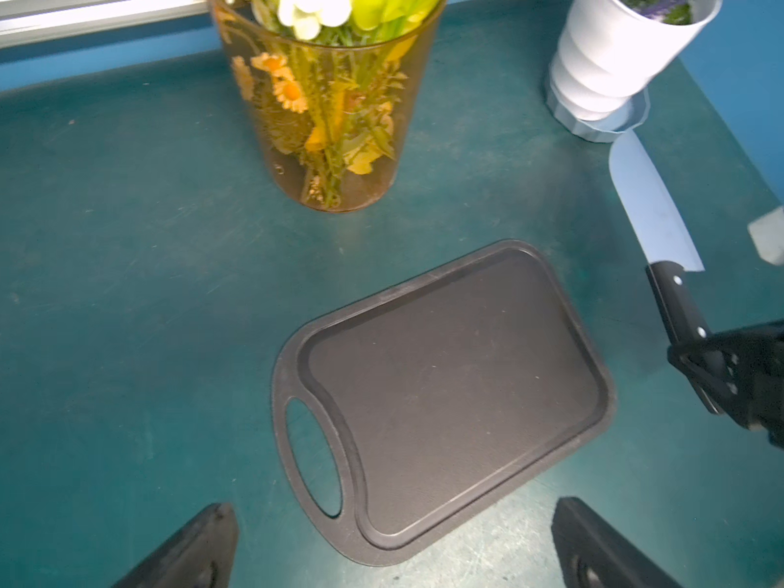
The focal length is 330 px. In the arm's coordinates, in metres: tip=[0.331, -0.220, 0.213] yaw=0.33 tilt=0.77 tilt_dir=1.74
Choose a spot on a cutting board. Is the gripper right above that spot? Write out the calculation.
Cutting board: at (445, 397)
Going straight down, the gripper lands at: (361, 443)
Gap right in the image: about 0.076 m
Gap up in the image: about 0.035 m
Image right, in the arm's axes = (cos(yaw), sin(yaw)) = (cos(0.33), sin(0.33)) = (0.946, 0.324)
Image up, in the arm's axes = (-sin(yaw), cos(yaw)) = (-0.324, 0.946)
Move = gap right * image right + gap up * image up = 0.076 * (0.946, 0.324) + 0.035 * (-0.324, 0.946) = (0.061, 0.058) m
Goal = tip + move = (0.331, -0.220) + (0.061, 0.058) = (0.392, -0.162) m
Distance to move = sqrt(0.061^2 + 0.058^2) = 0.084 m
Lined up (within 0.02 m)? 0.084 >= 0.02, so no
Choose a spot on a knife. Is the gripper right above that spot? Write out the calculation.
Knife: at (652, 204)
Going straight down, the gripper lands at: (361, 443)
Gap right in the image: about 0.276 m
Gap up in the image: about 0.206 m
Image right, in the arm's axes = (cos(yaw), sin(yaw)) = (cos(0.33), sin(0.33)) = (0.946, 0.324)
Image up, in the arm's axes = (-sin(yaw), cos(yaw)) = (-0.324, 0.946)
Move = gap right * image right + gap up * image up = 0.276 * (0.946, 0.324) + 0.206 * (-0.324, 0.946) = (0.194, 0.284) m
Goal = tip + move = (0.331, -0.220) + (0.194, 0.284) = (0.525, 0.064) m
Distance to move = sqrt(0.194^2 + 0.284^2) = 0.344 m
Lined up (within 0.02 m)? 0.344 >= 0.02, so no
